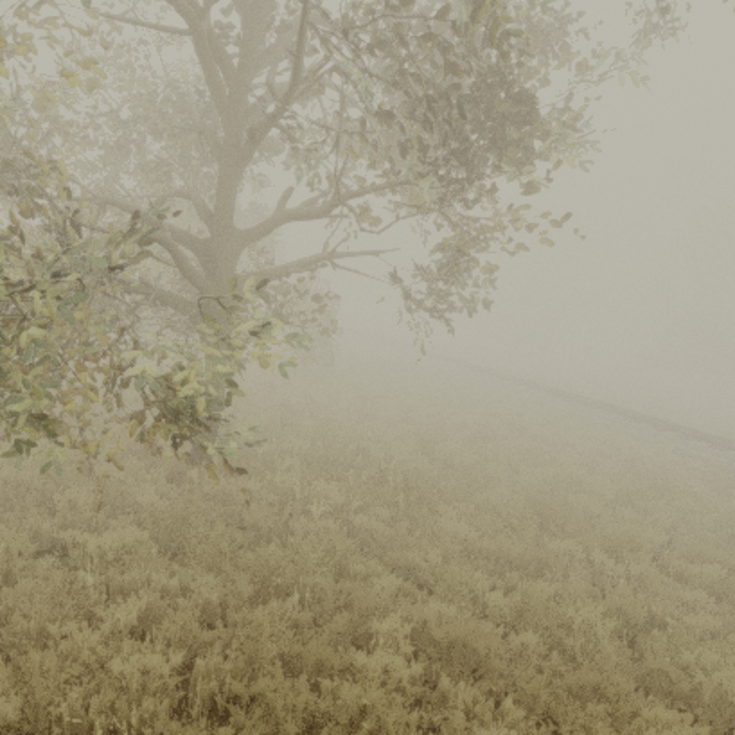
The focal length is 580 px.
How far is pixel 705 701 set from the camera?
5853 mm

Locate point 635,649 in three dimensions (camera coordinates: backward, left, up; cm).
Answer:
(-704, -322, -346)

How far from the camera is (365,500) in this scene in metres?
9.57

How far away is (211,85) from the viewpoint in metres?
8.56

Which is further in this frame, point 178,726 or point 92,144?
point 92,144

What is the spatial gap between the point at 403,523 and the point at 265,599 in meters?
2.49

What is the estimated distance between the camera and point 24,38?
12.3ft

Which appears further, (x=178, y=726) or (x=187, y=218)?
(x=187, y=218)

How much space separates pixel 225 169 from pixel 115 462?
5658mm

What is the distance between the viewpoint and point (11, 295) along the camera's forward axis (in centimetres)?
405

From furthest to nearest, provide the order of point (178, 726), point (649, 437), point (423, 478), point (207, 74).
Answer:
point (649, 437)
point (423, 478)
point (207, 74)
point (178, 726)

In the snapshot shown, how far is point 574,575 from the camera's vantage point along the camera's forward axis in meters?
8.26

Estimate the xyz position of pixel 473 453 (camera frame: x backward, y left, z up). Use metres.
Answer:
(-14.99, -2.67, -2.28)

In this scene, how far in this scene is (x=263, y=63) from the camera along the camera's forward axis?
9.22 m

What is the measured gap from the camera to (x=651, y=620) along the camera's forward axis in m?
7.86

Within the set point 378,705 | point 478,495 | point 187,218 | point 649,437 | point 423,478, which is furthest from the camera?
point 649,437

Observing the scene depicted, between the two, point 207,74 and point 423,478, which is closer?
point 207,74

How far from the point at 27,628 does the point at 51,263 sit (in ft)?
11.1

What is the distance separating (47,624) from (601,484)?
11.9 metres

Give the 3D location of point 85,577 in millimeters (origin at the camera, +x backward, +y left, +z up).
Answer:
(-5468, 2881, -2149)

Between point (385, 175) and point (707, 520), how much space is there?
10.5 m
